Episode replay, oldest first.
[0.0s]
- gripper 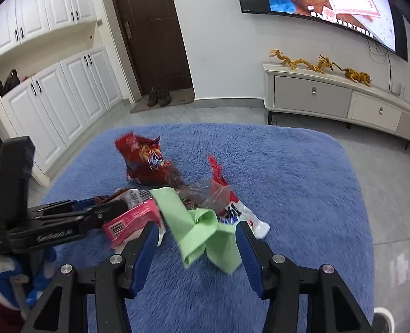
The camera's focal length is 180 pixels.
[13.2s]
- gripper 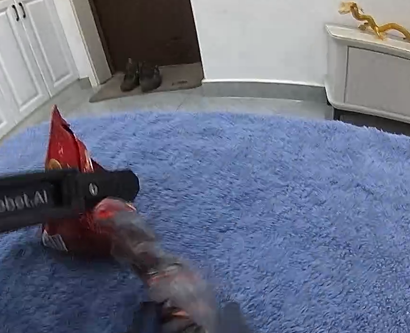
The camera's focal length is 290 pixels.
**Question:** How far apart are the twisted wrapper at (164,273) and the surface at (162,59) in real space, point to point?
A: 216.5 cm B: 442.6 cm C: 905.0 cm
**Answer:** A

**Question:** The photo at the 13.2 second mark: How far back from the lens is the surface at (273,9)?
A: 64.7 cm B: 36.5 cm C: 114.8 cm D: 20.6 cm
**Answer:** C

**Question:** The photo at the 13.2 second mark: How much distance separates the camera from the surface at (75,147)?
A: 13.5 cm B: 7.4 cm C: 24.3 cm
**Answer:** A

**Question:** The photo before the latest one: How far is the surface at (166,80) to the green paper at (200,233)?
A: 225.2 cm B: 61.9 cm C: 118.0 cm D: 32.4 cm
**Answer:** A

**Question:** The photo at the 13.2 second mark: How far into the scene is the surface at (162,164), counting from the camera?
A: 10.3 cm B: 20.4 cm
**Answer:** B

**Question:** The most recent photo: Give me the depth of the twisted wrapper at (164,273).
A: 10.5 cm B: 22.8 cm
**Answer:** A

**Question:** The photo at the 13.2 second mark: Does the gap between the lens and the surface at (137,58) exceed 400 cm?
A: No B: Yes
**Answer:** A

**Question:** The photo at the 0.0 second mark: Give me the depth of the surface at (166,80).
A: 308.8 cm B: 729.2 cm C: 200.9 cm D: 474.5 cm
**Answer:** C

